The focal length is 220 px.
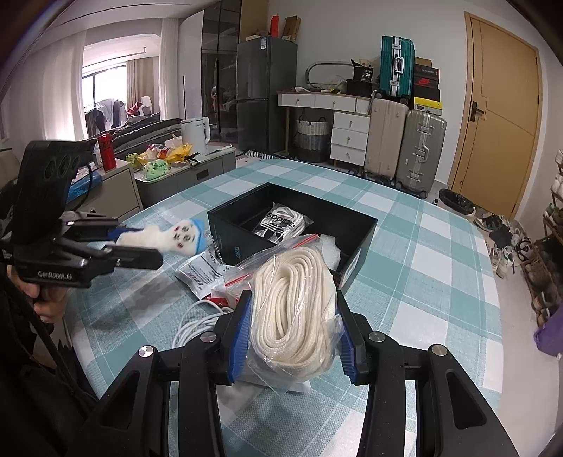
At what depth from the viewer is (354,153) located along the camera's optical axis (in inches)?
70.50

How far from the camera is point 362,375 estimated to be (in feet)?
0.213

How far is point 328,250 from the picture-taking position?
0.277 m

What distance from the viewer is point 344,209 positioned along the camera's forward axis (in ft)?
0.889

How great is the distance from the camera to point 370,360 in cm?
7.0

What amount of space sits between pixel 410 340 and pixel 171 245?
0.855 feet

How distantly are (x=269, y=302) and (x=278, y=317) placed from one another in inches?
0.42

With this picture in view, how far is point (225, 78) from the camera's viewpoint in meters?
2.095

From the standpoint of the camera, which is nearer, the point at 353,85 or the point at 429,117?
the point at 429,117

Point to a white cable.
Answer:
[197,323]

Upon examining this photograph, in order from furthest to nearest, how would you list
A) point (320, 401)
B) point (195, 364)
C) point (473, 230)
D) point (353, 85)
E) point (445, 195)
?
point (353, 85)
point (445, 195)
point (473, 230)
point (320, 401)
point (195, 364)

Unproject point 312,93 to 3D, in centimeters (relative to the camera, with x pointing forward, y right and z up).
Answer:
(166.6, 19.3, 141.1)

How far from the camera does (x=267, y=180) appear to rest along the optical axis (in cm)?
52.2

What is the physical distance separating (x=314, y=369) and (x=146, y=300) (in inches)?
9.29

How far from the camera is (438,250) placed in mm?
329

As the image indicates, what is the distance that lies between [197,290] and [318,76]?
2.501m

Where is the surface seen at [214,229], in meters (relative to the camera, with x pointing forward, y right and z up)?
(0.254, -0.095, 0.018)

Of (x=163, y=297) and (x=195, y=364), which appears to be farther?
(x=163, y=297)
